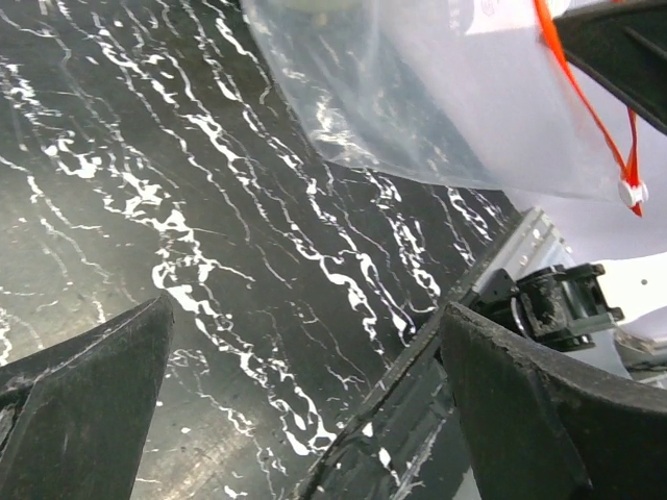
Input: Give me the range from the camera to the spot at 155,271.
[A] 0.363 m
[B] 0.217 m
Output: A
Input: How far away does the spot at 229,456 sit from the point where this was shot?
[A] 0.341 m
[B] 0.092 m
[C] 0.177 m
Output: A
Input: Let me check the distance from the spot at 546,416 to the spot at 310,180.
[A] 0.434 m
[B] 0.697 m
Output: A
